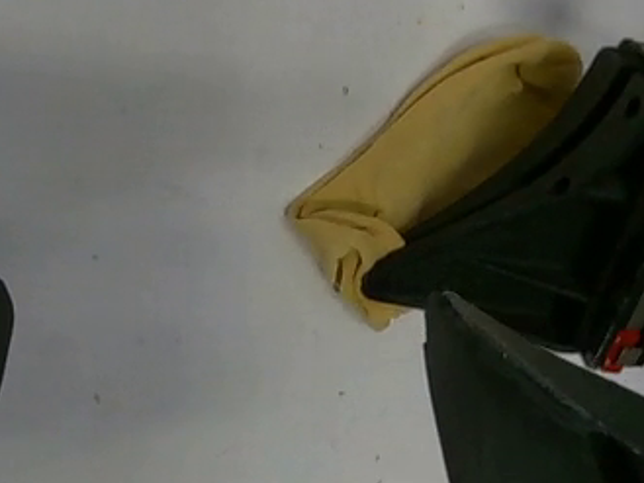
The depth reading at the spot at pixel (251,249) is 28 cm.
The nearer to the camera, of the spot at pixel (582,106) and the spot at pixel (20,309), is the spot at pixel (20,309).
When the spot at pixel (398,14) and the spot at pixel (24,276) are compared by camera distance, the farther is the spot at pixel (398,14).
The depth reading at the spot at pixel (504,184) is 28 cm.
